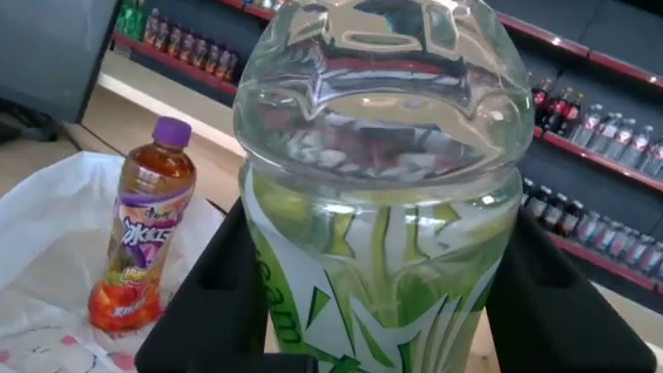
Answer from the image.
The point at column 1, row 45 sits 53.7 centimeters from the camera.
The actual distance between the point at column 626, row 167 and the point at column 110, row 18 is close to 196.0 centimeters.
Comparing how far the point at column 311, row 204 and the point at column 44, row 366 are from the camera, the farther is the point at column 44, row 366.
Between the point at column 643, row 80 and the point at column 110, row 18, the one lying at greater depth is the point at column 643, row 80.
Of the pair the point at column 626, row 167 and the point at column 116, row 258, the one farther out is the point at column 626, row 167.
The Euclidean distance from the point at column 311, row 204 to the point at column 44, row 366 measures 38.9 centimeters.
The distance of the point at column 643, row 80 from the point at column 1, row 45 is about 205.0 centimeters.
